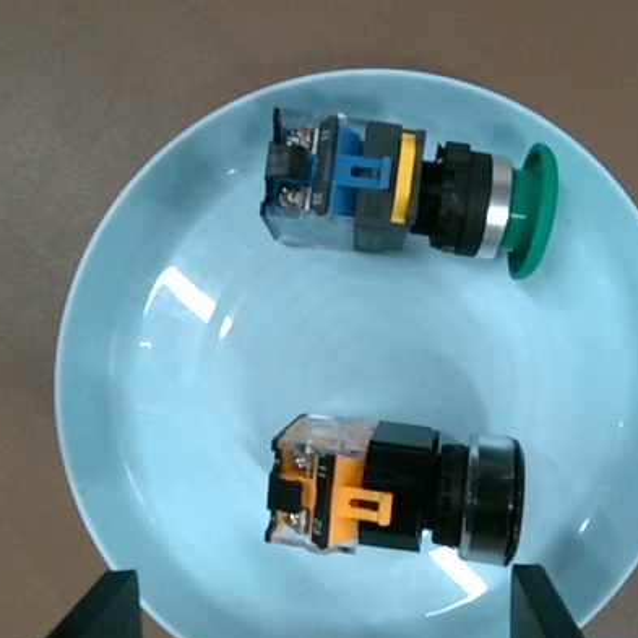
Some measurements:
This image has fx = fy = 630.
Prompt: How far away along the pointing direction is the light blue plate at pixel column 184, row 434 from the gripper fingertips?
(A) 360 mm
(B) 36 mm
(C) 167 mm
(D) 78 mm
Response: (B) 36 mm

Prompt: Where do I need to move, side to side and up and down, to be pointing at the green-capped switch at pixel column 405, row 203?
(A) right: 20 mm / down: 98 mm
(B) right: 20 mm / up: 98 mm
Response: (B) right: 20 mm / up: 98 mm

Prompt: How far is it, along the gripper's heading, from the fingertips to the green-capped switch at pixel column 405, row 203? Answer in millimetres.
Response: 8 mm

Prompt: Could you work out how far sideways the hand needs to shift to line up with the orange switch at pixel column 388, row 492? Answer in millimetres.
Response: right: 16 mm

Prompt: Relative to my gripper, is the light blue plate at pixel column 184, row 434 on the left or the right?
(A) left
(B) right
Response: (A) left

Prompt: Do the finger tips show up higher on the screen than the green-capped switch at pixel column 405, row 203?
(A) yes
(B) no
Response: (B) no

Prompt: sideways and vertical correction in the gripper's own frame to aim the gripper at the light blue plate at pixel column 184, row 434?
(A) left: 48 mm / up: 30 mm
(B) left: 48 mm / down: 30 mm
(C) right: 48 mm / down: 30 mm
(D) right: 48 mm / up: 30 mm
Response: (A) left: 48 mm / up: 30 mm

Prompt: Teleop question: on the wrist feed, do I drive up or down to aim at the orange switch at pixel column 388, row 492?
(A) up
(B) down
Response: (A) up

